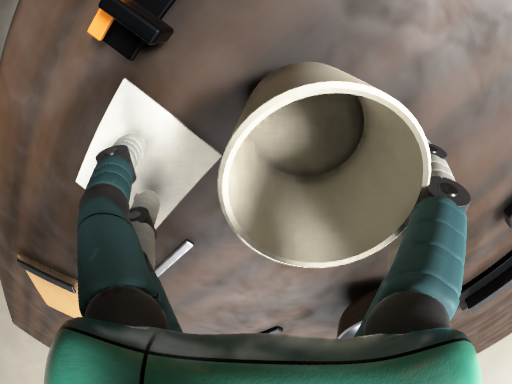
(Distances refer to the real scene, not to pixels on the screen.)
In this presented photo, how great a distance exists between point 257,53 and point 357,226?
9.0 centimetres

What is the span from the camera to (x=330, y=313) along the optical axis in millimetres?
235

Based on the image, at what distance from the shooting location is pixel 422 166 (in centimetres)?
6.9

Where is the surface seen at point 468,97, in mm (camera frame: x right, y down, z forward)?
(124, -55, 110)

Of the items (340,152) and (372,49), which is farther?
(340,152)

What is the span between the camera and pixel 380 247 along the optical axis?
88 millimetres

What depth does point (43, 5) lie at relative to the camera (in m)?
0.089

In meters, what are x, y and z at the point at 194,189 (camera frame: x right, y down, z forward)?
(-0.038, -0.002, 0.158)

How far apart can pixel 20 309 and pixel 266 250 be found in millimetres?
639

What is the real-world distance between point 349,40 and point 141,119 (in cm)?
11.5

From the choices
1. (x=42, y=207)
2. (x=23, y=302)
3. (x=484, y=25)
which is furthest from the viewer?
(x=23, y=302)

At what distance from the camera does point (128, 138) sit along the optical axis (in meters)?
0.119

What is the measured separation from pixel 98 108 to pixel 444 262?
0.170m

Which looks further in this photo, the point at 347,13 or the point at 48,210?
the point at 48,210

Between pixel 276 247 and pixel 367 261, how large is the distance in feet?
0.417

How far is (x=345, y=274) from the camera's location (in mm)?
198

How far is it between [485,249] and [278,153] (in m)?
0.227

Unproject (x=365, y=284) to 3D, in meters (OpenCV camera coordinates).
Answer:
(0.096, 0.081, 0.206)

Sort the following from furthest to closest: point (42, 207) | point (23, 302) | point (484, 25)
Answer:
1. point (23, 302)
2. point (42, 207)
3. point (484, 25)

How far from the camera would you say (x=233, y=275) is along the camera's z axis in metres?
0.205

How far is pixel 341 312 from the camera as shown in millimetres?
234

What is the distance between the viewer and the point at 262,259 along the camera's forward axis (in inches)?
7.52

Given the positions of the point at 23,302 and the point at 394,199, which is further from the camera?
the point at 23,302
